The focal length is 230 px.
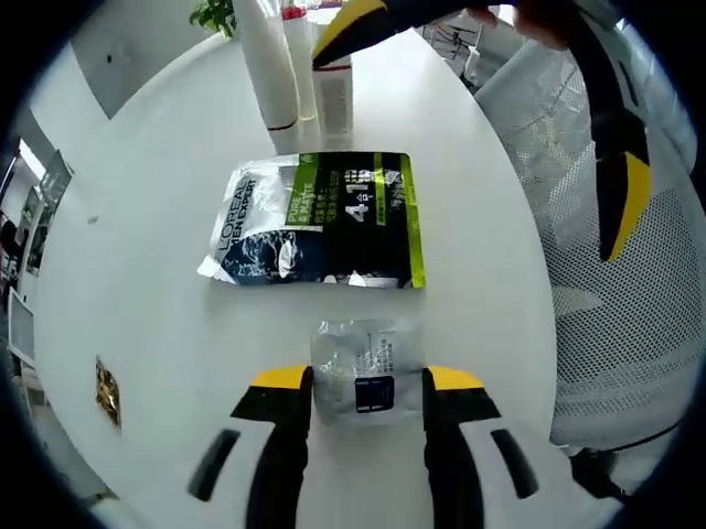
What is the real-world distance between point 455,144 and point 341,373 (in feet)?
0.742

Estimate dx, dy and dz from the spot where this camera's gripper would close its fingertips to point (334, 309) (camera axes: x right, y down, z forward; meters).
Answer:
(-0.012, -0.022, 0.020)

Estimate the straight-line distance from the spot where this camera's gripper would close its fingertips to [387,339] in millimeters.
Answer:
21

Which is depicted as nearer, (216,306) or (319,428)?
(319,428)

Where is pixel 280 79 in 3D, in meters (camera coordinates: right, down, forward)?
(-0.054, -0.130, 0.119)

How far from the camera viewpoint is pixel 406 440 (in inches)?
4.53

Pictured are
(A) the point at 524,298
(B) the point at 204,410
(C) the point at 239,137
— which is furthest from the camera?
(C) the point at 239,137

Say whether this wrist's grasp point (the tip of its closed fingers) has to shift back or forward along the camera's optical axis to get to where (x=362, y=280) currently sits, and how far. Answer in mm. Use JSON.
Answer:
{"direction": "forward", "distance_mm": 24}

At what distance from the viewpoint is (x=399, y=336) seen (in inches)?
4.98

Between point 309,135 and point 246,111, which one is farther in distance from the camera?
point 246,111

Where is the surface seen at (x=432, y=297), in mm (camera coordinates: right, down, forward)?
(50, 22, 148)

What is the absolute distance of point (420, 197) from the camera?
0.570ft

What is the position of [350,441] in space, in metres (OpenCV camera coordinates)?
(-0.004, 0.111, 0.115)

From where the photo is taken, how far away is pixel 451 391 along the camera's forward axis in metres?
0.076

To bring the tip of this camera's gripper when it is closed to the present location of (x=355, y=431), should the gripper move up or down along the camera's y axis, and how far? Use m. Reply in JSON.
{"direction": "down", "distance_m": 0.054}

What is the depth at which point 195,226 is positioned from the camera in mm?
165

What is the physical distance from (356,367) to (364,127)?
21.1cm

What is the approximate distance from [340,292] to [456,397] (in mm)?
96

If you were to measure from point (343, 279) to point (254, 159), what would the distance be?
0.147m

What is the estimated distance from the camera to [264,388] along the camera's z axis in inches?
3.15

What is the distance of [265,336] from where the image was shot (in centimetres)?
13.8

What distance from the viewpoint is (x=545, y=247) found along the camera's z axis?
0.165m

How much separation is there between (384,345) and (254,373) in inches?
3.39

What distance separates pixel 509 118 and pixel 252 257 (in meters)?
0.324

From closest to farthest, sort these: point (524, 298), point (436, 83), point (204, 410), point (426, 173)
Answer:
point (204, 410) < point (524, 298) < point (426, 173) < point (436, 83)

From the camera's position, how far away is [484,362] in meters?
0.132

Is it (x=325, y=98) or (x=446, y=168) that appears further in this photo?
(x=446, y=168)
